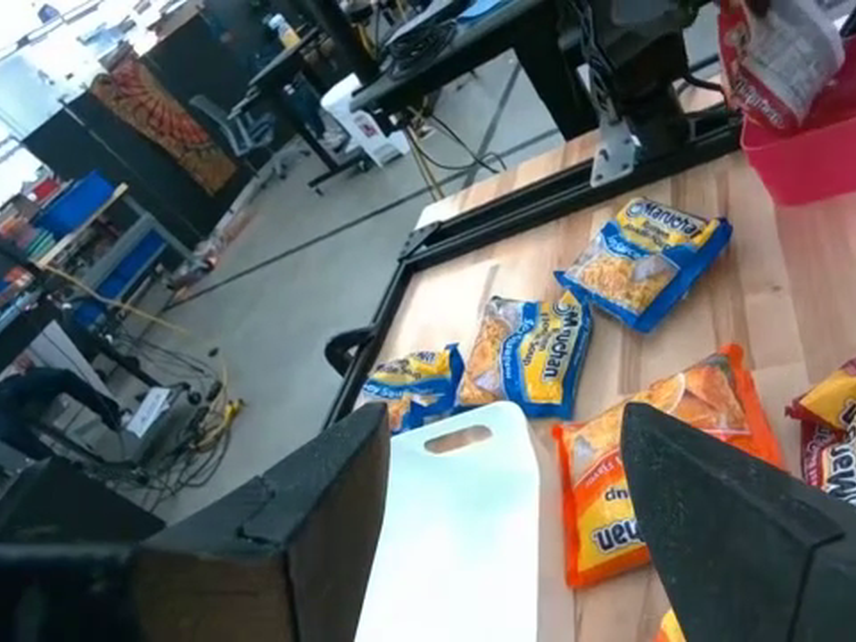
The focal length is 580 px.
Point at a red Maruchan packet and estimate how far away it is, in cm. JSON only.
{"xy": [780, 45], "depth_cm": 42.1}
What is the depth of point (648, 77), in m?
0.54
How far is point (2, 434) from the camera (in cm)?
243.0
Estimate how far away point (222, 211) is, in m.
5.68
